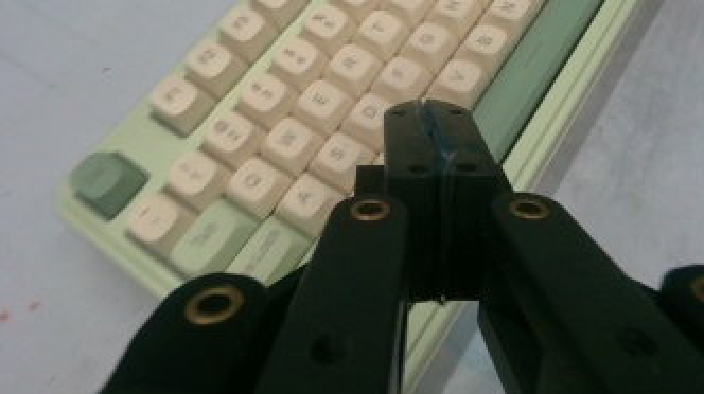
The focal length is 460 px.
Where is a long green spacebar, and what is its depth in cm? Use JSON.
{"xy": [537, 58], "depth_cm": 16.5}
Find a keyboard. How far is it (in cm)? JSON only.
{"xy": [463, 9], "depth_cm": 17.8}
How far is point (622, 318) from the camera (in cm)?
5.6
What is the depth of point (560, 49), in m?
0.168
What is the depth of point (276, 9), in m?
0.181
